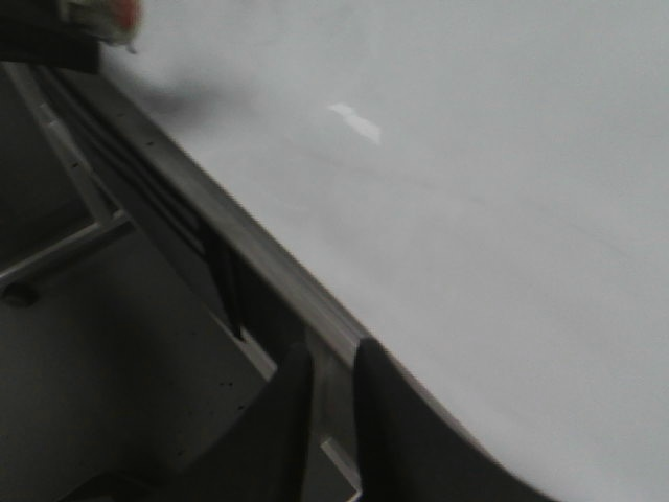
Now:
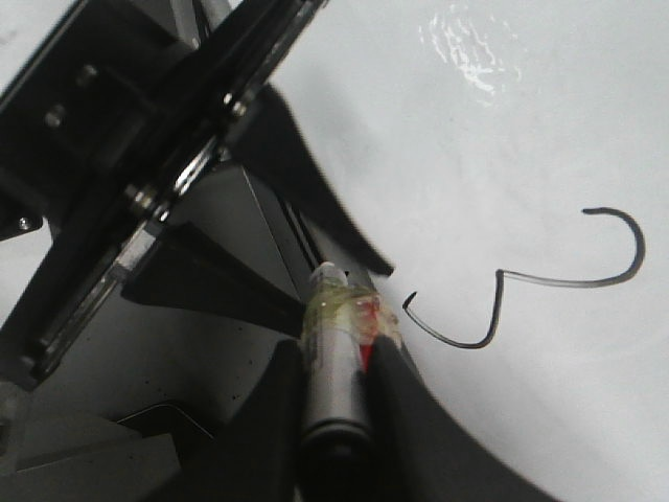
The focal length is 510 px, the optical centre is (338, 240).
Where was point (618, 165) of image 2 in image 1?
out of view
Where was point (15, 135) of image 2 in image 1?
moved
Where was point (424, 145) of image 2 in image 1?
out of view
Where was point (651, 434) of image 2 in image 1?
[407, 133]
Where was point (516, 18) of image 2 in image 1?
out of view
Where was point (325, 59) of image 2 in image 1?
out of view
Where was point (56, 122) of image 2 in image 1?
moved
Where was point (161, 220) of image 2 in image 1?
moved
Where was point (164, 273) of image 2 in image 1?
moved
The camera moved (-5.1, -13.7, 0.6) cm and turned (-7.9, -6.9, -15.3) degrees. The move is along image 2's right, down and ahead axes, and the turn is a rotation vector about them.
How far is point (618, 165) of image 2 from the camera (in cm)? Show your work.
In image 1: out of view, so can't triangulate
Depth ≈ 20.9 cm
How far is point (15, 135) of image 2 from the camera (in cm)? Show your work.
In image 1: it moved, so can't triangulate
Depth ≈ 13.8 cm
